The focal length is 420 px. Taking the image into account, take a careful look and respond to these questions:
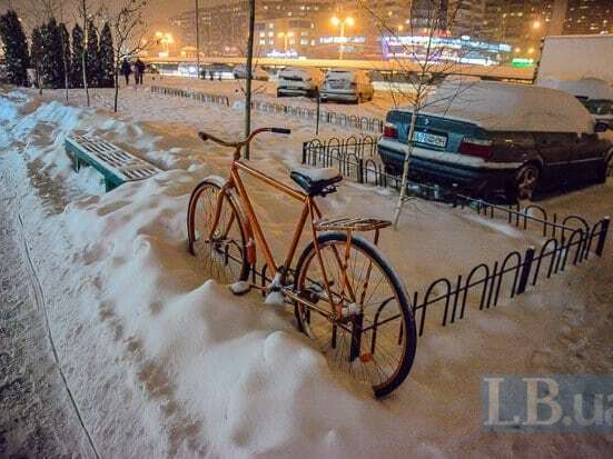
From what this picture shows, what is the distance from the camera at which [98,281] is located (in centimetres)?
339

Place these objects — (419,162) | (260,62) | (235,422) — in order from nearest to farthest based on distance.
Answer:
(235,422), (419,162), (260,62)

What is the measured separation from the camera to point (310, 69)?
2014 centimetres

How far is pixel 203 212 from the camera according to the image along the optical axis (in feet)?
12.9

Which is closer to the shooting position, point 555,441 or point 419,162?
point 555,441

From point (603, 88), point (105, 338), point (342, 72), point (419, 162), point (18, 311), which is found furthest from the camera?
point (342, 72)

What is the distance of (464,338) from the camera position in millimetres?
2975

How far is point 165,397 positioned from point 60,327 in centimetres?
133

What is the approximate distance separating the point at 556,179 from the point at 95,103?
1698 cm

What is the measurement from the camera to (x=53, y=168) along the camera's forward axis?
6985 mm

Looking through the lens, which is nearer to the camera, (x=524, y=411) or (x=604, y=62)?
(x=524, y=411)

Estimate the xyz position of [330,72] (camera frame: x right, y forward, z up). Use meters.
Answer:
(1.09, 18.70, 6.92)

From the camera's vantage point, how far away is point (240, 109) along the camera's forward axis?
15.7m

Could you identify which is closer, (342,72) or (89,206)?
(89,206)

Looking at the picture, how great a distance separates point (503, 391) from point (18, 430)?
2.80 m

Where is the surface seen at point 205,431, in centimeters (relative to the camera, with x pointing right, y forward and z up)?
(-50, 209, -99)

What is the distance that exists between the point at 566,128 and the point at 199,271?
5755 mm

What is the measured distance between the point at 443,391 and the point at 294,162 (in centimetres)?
599

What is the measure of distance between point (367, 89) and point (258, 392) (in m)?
19.0

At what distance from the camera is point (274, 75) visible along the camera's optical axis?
3815 cm

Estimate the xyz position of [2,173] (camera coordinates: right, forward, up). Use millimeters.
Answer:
(-4964, 7070, 911)

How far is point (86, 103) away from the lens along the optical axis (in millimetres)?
16928

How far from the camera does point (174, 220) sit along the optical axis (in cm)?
404
